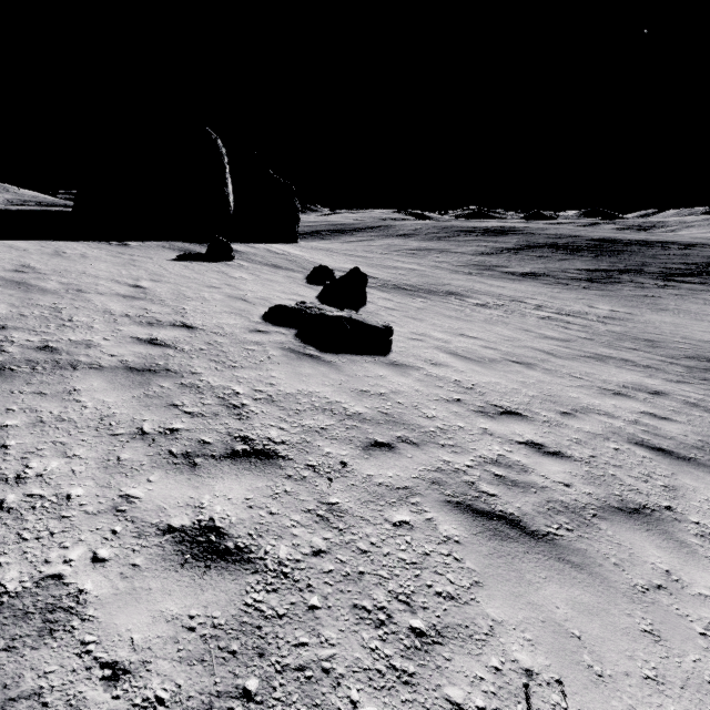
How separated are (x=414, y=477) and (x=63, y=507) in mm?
2820

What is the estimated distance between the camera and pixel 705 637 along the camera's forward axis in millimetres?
2457

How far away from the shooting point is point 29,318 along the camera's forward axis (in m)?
5.52

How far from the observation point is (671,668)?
220 cm

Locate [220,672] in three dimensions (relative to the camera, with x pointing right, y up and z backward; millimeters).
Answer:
(-662, -1562, -1744)

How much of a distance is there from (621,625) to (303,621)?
2.17 m

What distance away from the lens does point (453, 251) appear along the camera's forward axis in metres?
45.2

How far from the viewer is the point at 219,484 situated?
294 centimetres

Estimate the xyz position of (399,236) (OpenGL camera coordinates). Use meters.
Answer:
(8.21, 21.59, -64.88)

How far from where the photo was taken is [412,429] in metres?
4.48

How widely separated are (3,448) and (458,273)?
3104cm

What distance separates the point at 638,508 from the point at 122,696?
4.68 meters

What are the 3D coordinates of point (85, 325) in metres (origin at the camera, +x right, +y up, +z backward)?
(-4.32, 0.47, -5.70)

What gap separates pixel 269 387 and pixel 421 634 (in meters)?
3.35

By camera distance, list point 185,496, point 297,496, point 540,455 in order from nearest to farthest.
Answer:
1. point 185,496
2. point 297,496
3. point 540,455

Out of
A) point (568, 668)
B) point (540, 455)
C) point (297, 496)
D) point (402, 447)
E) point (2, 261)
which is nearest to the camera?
point (568, 668)

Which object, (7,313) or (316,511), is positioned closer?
(316,511)

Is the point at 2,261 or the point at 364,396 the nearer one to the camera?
the point at 364,396

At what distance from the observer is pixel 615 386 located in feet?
28.3

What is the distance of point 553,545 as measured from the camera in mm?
3020

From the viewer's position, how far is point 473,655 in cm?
205

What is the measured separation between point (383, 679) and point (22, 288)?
8792 millimetres
